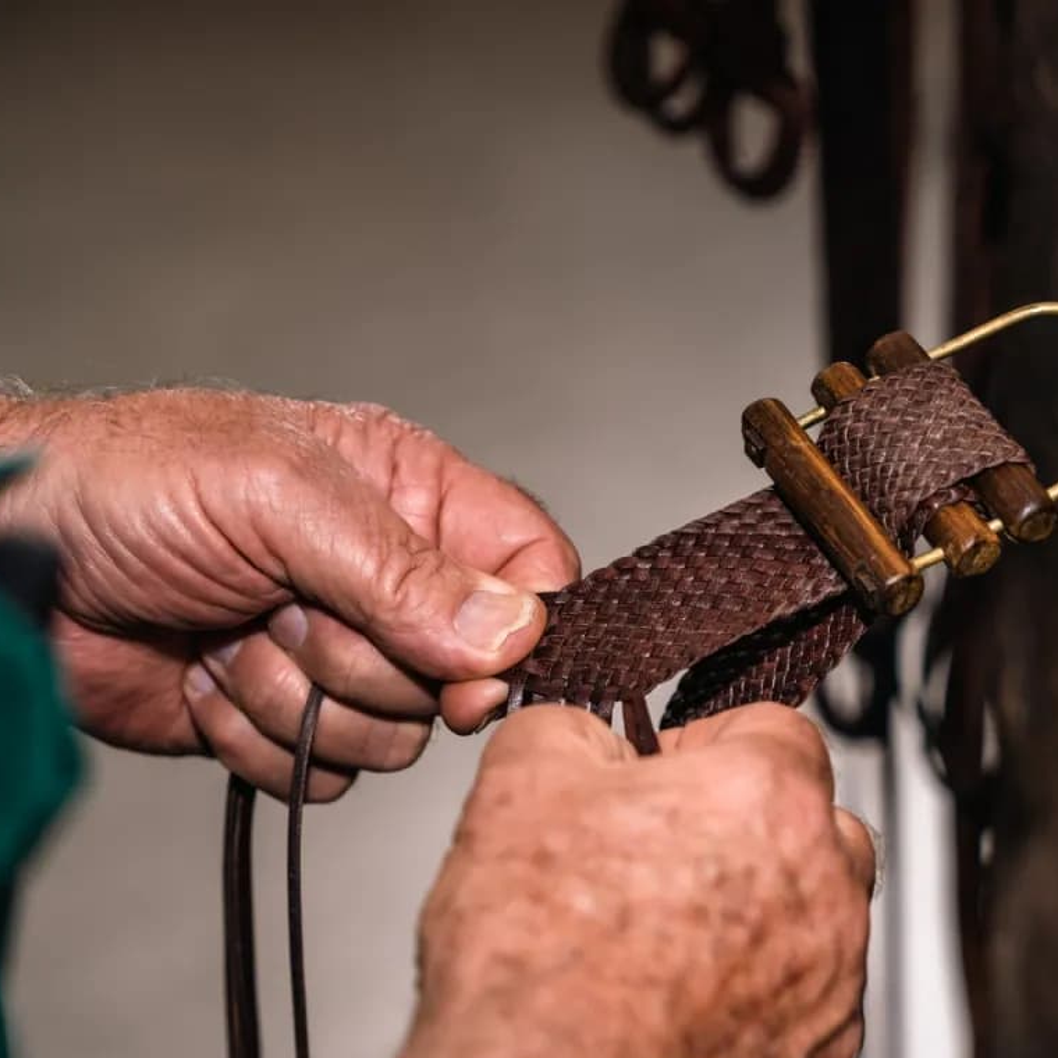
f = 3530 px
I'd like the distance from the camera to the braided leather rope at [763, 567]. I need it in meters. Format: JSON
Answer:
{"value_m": 0.792}
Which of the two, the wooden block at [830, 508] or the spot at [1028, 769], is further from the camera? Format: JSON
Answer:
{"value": "spot at [1028, 769]"}
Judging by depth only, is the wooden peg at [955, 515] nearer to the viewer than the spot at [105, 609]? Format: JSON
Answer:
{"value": true}
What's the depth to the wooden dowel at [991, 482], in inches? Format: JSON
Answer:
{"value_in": 30.4}
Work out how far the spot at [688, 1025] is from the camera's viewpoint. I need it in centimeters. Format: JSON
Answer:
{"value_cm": 71.4}
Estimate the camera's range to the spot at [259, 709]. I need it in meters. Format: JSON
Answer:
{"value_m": 0.925}
